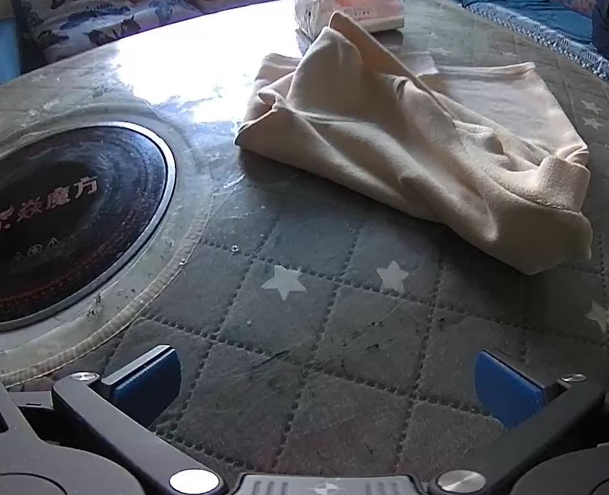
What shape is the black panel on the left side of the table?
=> The black panel looks round.
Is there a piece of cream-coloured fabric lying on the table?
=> Yes, a cream-coloured piece of fabric is lying on the table.
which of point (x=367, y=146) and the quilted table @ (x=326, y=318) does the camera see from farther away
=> point (x=367, y=146)
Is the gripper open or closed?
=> It is open.
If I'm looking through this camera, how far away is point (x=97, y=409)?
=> approx. 0.084 m
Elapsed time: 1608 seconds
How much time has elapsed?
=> 1608 seconds
